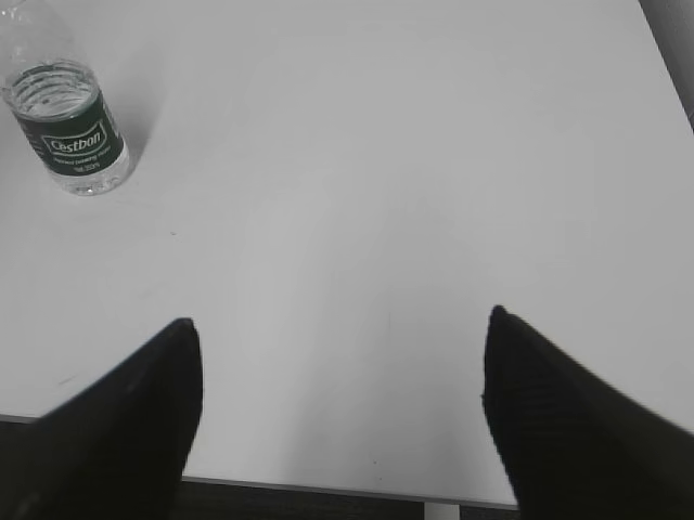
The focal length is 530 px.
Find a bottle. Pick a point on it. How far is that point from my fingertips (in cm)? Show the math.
Where the fingertips would meet: at (344, 351), depth ≈ 12.1 cm
Bottle: at (71, 130), depth ≈ 36.0 cm
Forward = object depth − fingertip depth = 36.0 − 12.1 = 23.9 cm
Right of the fingertips ≈ -18.6 cm
Down from the fingertips ≈ -9.9 cm
Distance = √(forward² + right² + down²) = √(23.9² + (-18.6)² + (-9.9)²) = 31.9 cm
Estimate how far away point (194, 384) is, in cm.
11.4
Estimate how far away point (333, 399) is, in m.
0.33
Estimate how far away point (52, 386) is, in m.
0.33
